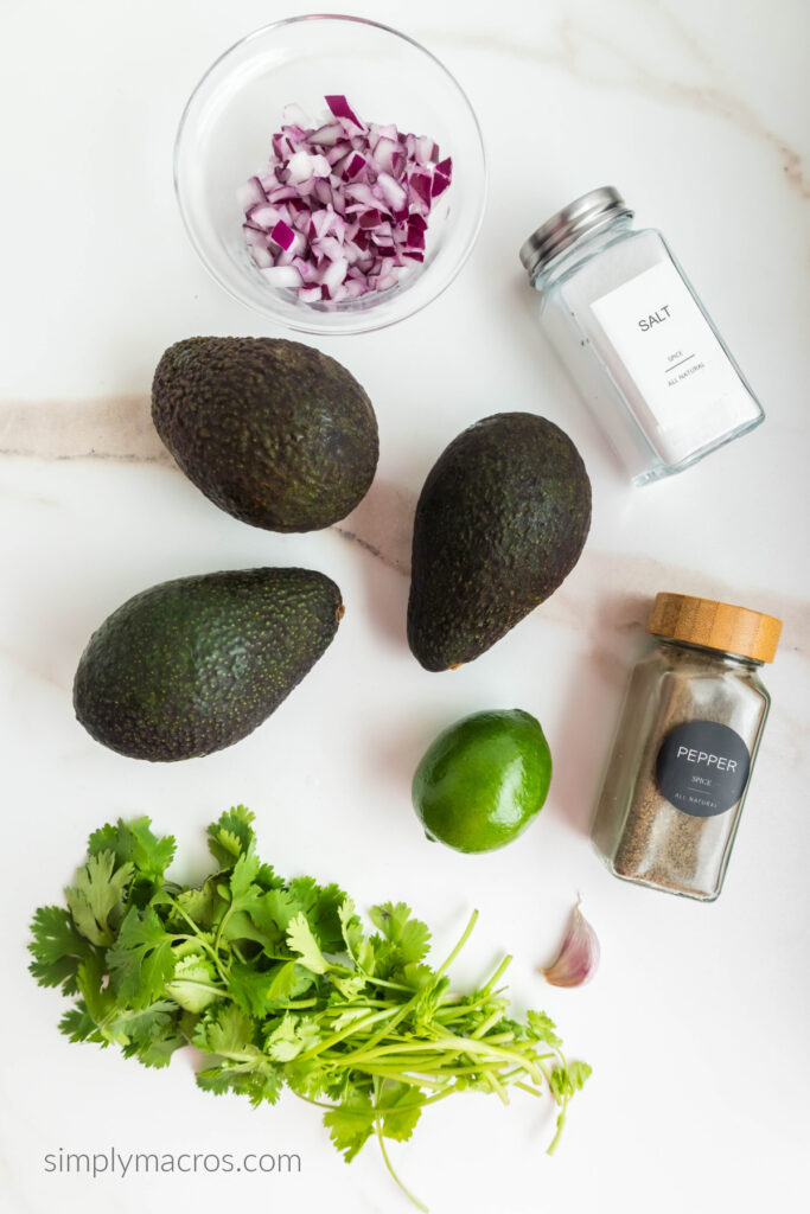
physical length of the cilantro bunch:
21.4 centimeters.
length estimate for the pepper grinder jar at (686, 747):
10.8 centimeters.
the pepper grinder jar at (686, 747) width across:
5.2 centimeters.
